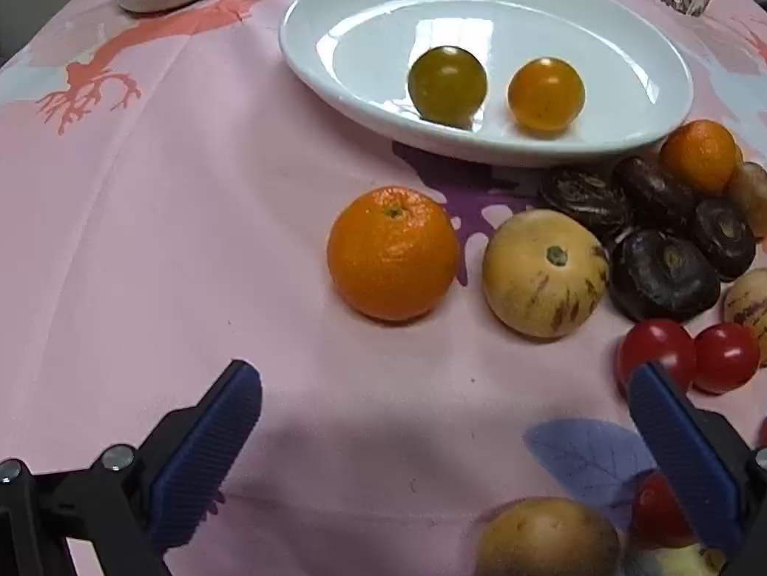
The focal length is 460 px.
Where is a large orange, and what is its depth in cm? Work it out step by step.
Location: (393, 254)
Opposite edges: (354, 311), (430, 197)
Size in pixels = sqrt((430 - 354)^2 + (311 - 197)^2) = 137 px
True size ≈ 4.7 cm
Depth = focal length * true size / size in pixels = 460 * 4.7 / 137 = 15.8 cm
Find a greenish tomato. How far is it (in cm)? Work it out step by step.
Location: (447, 86)
Opposite edges: (408, 76), (486, 95)
Size in pixels = sqrt((486 - 408)^2 + (95 - 76)^2) = 80 px
True size ≈ 3.9 cm
Depth = focal length * true size / size in pixels = 460 * 3.9 / 80 = 22.4 cm
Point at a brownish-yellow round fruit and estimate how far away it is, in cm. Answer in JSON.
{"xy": [547, 554], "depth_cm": 9.4}
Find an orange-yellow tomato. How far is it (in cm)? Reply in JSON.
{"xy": [545, 95], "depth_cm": 20.4}
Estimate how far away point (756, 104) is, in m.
0.298
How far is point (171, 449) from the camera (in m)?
0.068
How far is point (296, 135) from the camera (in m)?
0.222
